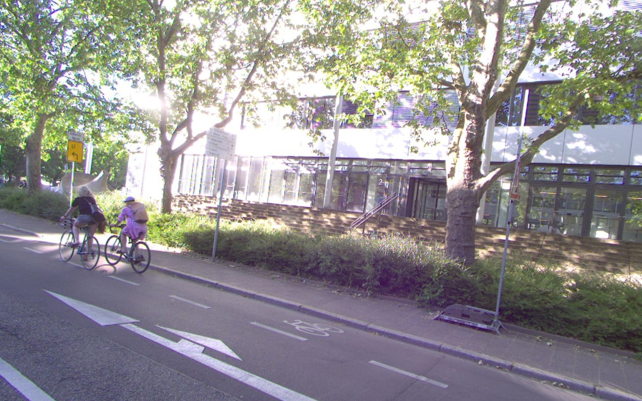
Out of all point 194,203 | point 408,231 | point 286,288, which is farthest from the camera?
point 194,203

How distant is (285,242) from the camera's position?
36.1 feet

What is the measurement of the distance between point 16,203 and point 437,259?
1935cm

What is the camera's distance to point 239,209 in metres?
22.1

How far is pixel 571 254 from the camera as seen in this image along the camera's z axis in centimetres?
1308

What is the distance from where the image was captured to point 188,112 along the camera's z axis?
16101 millimetres

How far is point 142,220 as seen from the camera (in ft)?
29.6

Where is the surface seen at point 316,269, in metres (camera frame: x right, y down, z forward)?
(-0.11, 1.61, 9.79)

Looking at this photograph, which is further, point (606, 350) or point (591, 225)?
point (591, 225)

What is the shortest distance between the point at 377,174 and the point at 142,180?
1679cm

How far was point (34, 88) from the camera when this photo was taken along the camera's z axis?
767 inches

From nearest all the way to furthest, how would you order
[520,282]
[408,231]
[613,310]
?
[613,310] → [520,282] → [408,231]

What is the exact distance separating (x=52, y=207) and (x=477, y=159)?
1653cm

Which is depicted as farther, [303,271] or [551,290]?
[303,271]

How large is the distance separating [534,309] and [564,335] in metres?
0.62

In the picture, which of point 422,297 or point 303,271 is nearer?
point 422,297

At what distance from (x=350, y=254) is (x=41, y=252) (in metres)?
7.58

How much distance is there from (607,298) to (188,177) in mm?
31655

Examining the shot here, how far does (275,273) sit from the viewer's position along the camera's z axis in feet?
33.8

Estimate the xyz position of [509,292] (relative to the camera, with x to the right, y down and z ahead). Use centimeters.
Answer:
(363, 170, 763)

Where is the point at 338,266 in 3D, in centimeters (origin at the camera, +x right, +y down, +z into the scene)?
(41, 149, 936)

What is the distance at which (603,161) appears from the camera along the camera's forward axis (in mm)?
17385

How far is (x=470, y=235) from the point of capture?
8.47m
